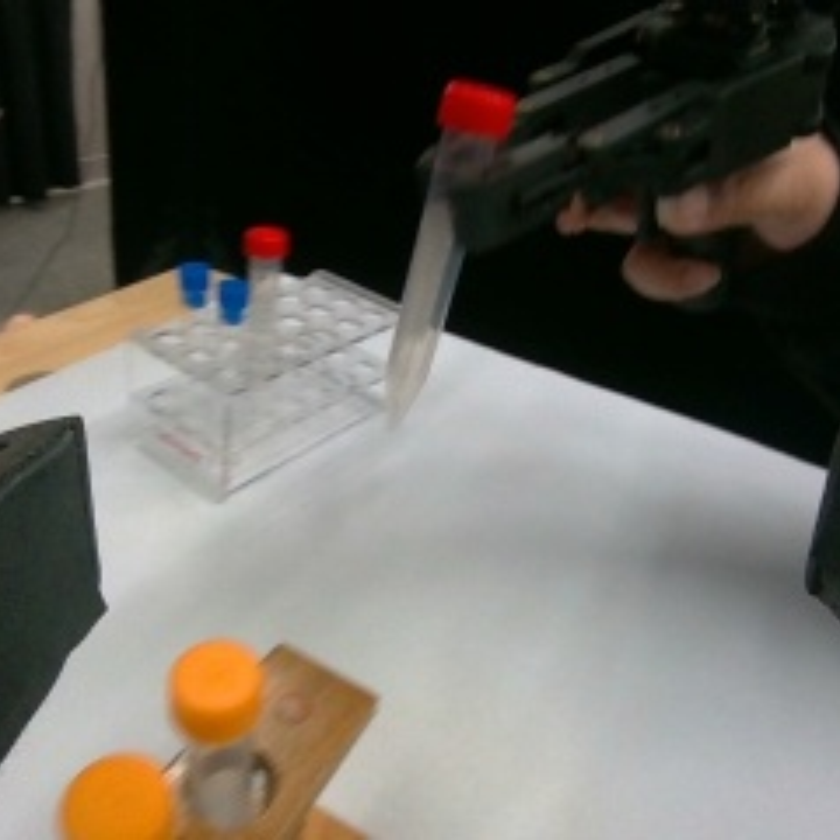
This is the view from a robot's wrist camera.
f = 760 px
(1) In a vertically flipped version of this photo, is the orange cap seen at (x=218, y=670) on the right or left?
Solution: left
(2) First claim: the blue cap seen at (x=236, y=288) is not nearer the camera than the orange cap seen at (x=218, y=670). Second claim: the orange cap seen at (x=218, y=670) is not nearer the camera than the blue cap seen at (x=236, y=288). Which is mistaken, the second claim or the first claim?
Solution: the second claim
(3) With col = 1 - int(2 * x / width), which index would the orange cap seen at (x=218, y=670) get, column 0 or column 1?
Solution: column 1
(4) If someone denied that the blue cap seen at (x=236, y=288) is farther from the camera than the orange cap seen at (x=218, y=670), would they be wrong or right?
Solution: wrong
